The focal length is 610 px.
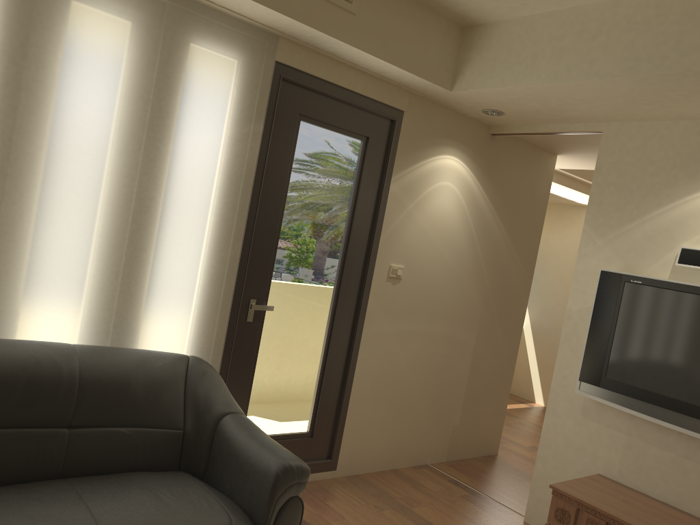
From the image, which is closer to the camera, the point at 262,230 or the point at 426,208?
the point at 262,230

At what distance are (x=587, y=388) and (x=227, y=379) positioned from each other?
6.92 ft

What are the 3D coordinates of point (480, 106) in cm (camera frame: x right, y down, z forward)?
(86, -103, 398)

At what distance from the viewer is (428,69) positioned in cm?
362

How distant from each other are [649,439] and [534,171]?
233 centimetres

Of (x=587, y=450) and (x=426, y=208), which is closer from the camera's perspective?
(x=587, y=450)

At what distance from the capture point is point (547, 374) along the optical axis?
7.47m

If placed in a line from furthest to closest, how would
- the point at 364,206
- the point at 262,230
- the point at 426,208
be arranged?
the point at 426,208 > the point at 364,206 > the point at 262,230

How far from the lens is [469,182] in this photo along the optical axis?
446 cm

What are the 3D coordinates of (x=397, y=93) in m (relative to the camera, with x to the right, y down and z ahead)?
(0.30, -1.08, 3.87)

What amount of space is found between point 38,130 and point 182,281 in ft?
3.19

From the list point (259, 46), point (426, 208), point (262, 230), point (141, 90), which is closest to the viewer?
point (141, 90)

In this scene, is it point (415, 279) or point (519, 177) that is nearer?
point (415, 279)

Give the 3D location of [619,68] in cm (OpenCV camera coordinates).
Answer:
(131, -94, 295)

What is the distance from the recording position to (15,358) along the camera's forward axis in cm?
239

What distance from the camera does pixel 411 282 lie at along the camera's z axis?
4234mm

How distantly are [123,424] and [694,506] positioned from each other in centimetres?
290

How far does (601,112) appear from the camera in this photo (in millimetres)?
3609

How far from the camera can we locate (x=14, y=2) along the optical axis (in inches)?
98.0

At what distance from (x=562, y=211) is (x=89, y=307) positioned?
20.2ft

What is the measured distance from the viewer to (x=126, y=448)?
2.60m

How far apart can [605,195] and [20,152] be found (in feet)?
10.5

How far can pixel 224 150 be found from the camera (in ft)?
10.4
